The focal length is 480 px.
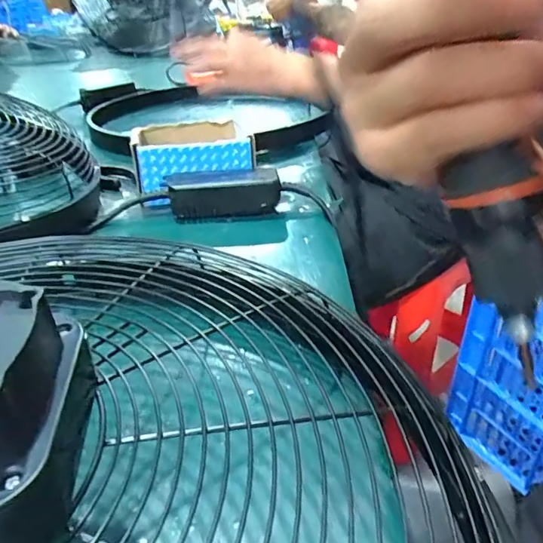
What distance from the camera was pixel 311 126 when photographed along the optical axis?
2.531 ft

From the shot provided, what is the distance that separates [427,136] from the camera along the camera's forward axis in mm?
180

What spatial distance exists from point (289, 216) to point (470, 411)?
1.505ft

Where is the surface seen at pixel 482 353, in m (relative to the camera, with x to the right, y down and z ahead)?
(0.295, 0.115, 0.668)

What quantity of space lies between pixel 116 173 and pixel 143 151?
0.13m

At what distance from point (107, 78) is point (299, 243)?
127.5 centimetres

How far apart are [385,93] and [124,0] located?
1.87 m

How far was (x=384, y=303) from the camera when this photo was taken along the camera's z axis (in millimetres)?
913

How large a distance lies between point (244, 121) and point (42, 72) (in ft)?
2.84

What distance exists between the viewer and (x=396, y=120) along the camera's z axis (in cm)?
18.7

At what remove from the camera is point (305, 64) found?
751 mm

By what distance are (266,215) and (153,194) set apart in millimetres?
124

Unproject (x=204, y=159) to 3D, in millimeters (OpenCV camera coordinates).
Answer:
(-74, -125, 532)

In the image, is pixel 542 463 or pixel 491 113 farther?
pixel 542 463

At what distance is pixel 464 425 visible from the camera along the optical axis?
2.445 ft

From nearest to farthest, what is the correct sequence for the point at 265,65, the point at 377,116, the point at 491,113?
the point at 491,113, the point at 377,116, the point at 265,65

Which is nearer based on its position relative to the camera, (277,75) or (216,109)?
(277,75)

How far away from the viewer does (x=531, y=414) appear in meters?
0.63

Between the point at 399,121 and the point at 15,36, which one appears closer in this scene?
the point at 399,121

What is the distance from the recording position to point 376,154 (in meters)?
0.21

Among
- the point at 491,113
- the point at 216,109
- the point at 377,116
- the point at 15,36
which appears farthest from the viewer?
the point at 15,36

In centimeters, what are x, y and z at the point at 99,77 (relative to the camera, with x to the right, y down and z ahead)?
(-53.1, -59.8, 146.9)

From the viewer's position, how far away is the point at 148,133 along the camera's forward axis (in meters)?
0.60
